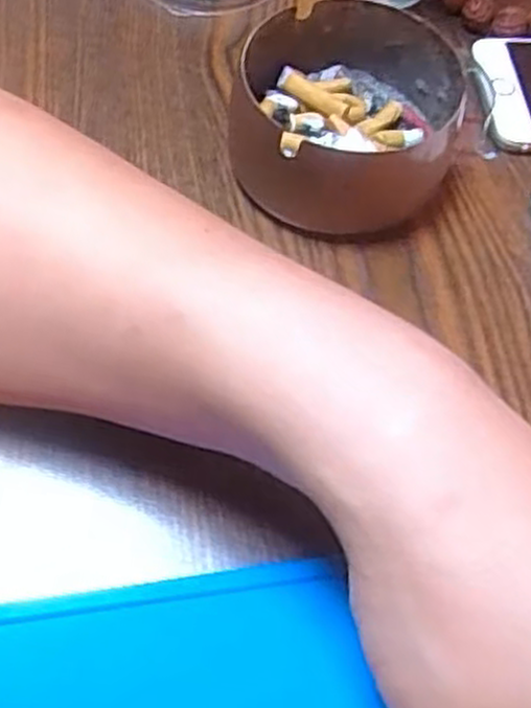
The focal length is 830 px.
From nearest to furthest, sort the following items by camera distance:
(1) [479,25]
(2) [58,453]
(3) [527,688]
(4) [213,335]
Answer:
(3) [527,688]
(4) [213,335]
(2) [58,453]
(1) [479,25]

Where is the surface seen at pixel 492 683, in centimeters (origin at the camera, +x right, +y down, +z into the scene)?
(4.3, 6.2, 17.8)

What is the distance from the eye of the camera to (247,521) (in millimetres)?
271

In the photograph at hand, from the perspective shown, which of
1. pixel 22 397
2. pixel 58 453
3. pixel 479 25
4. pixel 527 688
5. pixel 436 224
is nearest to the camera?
pixel 527 688

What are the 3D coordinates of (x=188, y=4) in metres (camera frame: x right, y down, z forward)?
(-0.037, -0.170, 0.385)

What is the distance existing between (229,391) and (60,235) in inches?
2.40

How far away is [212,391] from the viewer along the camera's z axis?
0.202 m

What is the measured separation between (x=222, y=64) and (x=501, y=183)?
0.427 ft

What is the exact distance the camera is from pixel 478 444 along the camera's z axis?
0.187 metres

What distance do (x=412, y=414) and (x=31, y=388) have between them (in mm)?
111

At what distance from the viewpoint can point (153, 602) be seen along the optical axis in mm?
256

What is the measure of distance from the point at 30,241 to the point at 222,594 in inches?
4.71

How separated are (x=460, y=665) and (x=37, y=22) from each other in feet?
1.082

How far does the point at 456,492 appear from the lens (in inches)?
7.12

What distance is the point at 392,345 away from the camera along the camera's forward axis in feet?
0.639

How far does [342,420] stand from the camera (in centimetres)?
18.6

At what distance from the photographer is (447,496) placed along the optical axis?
18.0 centimetres

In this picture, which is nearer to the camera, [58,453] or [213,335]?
[213,335]

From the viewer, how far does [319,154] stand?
28.6 cm

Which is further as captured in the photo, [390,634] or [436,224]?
[436,224]

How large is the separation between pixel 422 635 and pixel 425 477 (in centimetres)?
3.1

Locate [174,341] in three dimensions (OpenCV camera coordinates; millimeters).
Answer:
(-22, -3, 203)

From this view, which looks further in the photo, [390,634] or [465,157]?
[465,157]
